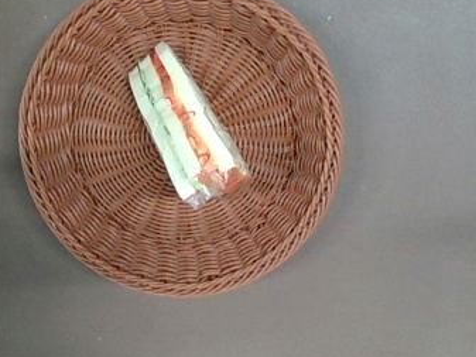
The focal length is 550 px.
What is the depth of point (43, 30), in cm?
51.8
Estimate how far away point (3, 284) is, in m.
0.596
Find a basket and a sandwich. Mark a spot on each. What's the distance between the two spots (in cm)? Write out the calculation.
Basket: pixel (79, 203), depth ≈ 54.6 cm
Sandwich: pixel (187, 129), depth ≈ 44.3 cm
Difference in the image plane ≈ 12.3 cm
Depth difference = 54.6 - 44.3 = 10.3 cm
Straight-line distance = √(difference in the image plane² + depth difference²) = √(12.3² + 10.3²) = 16.0 cm
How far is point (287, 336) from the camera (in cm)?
59.9
